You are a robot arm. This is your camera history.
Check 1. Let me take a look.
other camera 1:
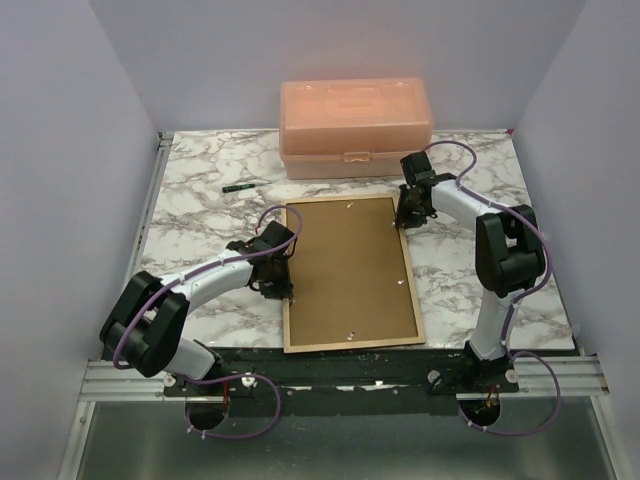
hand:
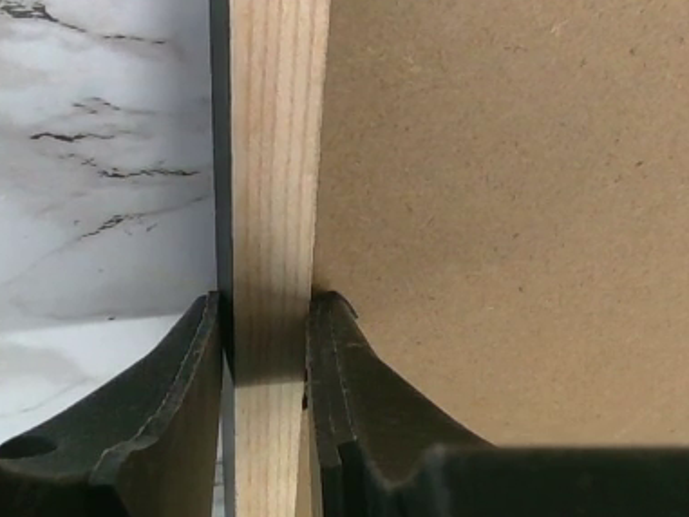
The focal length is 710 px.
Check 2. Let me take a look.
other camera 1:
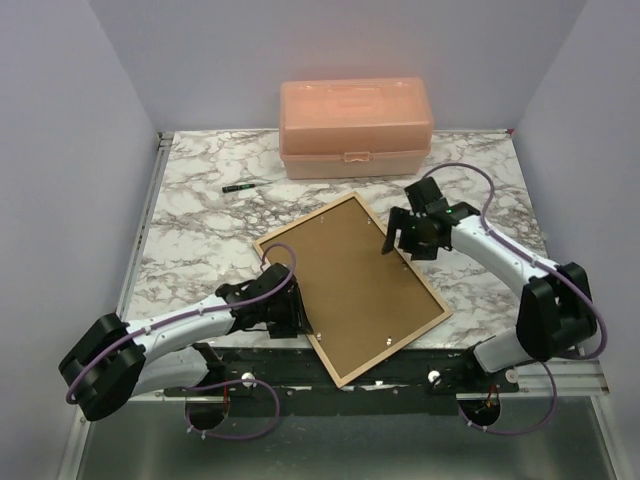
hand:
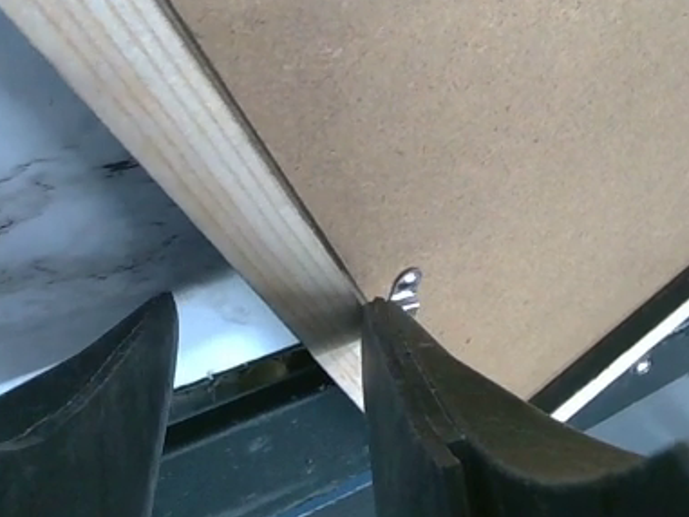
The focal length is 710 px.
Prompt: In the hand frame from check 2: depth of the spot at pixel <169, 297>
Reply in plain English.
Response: The depth of the spot at pixel <169, 297> is 13.9 centimeters.

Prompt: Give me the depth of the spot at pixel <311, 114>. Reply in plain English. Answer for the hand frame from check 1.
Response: The camera is separated from the spot at pixel <311, 114> by 11.3 centimeters.

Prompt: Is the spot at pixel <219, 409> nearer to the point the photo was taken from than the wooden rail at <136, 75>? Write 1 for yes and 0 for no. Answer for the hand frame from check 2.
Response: 0

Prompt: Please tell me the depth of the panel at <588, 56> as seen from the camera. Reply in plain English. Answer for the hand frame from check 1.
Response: The panel at <588, 56> appears at a camera distance of 13.4 centimeters.

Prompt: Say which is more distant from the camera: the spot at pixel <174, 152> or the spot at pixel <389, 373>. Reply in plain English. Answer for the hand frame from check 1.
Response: Comparing the spot at pixel <389, 373> and the spot at pixel <174, 152>, the more distant object is the spot at pixel <174, 152>.

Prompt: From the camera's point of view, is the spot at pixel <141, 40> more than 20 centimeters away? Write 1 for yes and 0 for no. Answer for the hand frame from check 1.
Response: 0

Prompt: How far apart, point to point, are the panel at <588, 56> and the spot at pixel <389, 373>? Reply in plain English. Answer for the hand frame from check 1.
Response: Taking depth into account, the panel at <588, 56> and the spot at pixel <389, 373> are 7.5 centimeters apart.

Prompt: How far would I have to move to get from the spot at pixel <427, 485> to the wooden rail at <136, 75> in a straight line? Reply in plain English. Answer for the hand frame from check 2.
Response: The distance of the spot at pixel <427, 485> from the wooden rail at <136, 75> is about 6.0 centimeters.

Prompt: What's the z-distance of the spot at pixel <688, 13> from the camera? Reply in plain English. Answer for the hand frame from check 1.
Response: Relative to the camera, the spot at pixel <688, 13> sits at a depth of 13.5 centimeters.

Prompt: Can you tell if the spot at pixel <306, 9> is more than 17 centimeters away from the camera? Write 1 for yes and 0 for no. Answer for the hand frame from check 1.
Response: 0

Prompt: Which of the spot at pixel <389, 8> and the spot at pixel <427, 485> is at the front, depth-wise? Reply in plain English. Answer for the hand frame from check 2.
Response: Out of the spot at pixel <389, 8> and the spot at pixel <427, 485>, closest to the camera is the spot at pixel <427, 485>.

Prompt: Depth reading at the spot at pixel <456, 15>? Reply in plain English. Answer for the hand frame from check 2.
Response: Looking through the camera, the spot at pixel <456, 15> is about 12.3 centimeters away.

